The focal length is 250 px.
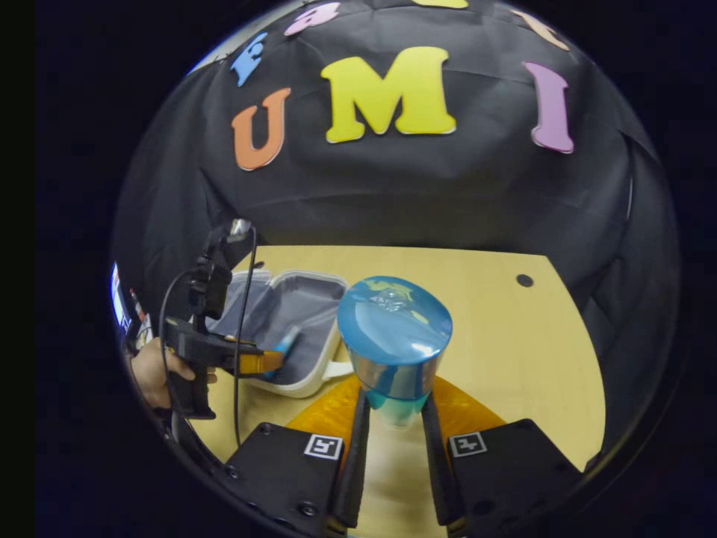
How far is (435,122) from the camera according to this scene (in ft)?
1.632

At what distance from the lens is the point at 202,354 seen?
203 millimetres

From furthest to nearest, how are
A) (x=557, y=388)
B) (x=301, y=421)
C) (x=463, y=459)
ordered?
(x=557, y=388) > (x=301, y=421) > (x=463, y=459)

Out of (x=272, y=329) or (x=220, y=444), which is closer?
(x=220, y=444)

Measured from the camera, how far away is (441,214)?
2.182ft

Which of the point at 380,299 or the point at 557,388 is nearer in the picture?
the point at 380,299

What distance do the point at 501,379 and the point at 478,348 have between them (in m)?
0.083

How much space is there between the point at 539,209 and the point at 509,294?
0.319 m

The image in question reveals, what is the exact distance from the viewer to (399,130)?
0.545 meters

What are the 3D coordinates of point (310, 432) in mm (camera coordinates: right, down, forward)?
(-22, 71, 75)

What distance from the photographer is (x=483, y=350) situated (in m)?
0.387

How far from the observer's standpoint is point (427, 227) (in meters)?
0.706

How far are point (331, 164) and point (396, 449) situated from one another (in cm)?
77.4

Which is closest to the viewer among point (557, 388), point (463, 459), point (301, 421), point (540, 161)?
point (463, 459)

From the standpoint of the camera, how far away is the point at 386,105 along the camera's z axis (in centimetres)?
50.8

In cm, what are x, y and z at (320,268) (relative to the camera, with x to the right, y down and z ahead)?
(-10.8, -0.4, 70.2)

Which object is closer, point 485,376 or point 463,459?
point 463,459

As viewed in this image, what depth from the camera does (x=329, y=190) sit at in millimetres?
718

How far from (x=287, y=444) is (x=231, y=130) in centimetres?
98.9

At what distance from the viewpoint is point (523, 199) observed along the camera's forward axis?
55.0 cm

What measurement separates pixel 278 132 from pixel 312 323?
2.158 feet

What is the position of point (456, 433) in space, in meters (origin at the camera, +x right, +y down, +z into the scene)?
(0.036, 0.071, 0.068)

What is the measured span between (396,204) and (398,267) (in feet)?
0.701
